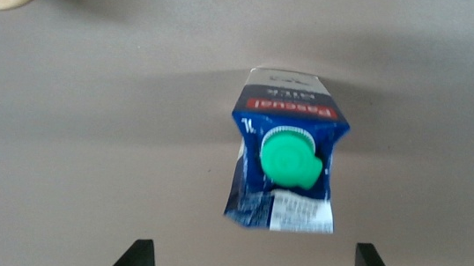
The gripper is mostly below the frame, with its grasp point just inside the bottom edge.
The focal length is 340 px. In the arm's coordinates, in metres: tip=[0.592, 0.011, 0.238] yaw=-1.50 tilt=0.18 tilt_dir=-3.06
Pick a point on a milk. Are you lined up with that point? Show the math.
Milk: at (287, 156)
Where the gripper would land: (259, 217)
Offset right in the image: about 0.018 m
Offset up in the image: about 0.039 m
Image right, in the arm's axes = (cos(yaw), sin(yaw)) = (cos(-1.50), sin(-1.50)) = (0.071, -0.997)
Image up, in the arm's axes = (-sin(yaw), cos(yaw)) = (0.997, 0.071)
Move = offset right * image right + offset up * image up = 0.018 * (0.071, -0.997) + 0.039 * (0.997, 0.071) = (0.040, -0.015) m
Target = tip + move = (0.592, 0.011) + (0.040, -0.015) = (0.632, -0.004) m
Length of the move = sqrt(0.040^2 + (-0.015)^2) = 0.043 m
Lined up (within 0.02 m)? 0.043 >= 0.02, so no
